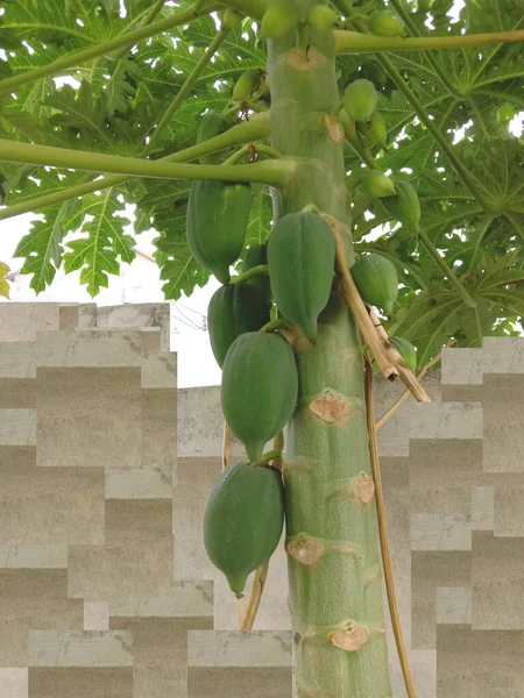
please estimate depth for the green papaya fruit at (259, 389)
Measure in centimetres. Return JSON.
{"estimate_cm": 180.8}

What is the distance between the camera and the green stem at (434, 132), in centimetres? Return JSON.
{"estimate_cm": 246.3}

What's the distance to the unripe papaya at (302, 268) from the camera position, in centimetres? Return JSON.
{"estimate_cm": 183.8}

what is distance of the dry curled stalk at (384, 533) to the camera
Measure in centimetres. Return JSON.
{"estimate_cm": 195.5}

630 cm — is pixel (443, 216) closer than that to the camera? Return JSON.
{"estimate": true}

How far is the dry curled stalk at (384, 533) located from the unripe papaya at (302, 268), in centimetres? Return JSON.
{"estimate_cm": 41.1}

